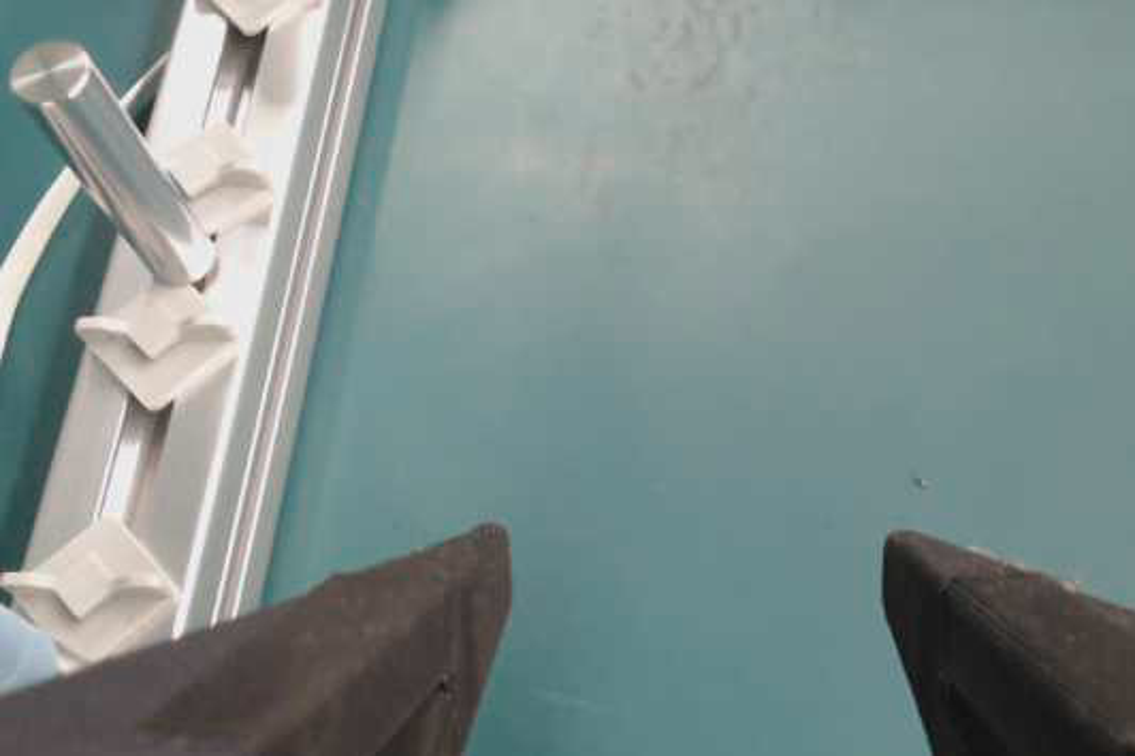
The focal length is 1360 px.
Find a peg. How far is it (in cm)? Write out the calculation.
Position in the image: (105, 152)
Edge pixels: (84, 188), (146, 143)
Size in pixels = √((146 - 84)² + (188 - 143)²) = 77 px
True size ≈ 1.2 cm
Depth = focal length × true size / size in pixels = 1360 × 1.2 / 77 = 21.2 cm
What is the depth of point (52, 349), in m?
0.27
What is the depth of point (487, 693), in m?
0.24
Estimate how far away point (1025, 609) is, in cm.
12.7
